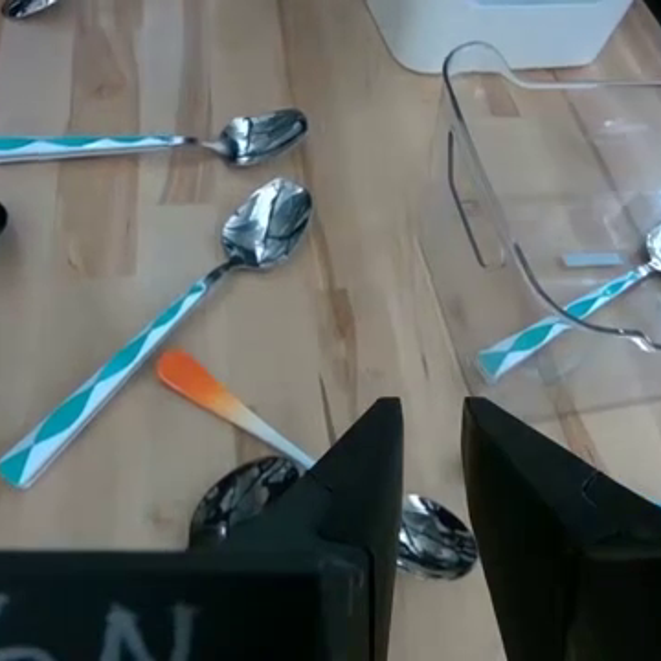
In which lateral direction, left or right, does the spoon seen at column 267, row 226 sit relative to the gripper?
Left, no doubt.
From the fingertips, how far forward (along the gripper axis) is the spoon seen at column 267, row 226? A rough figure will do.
Roughly 0.22 m ahead of the tips.
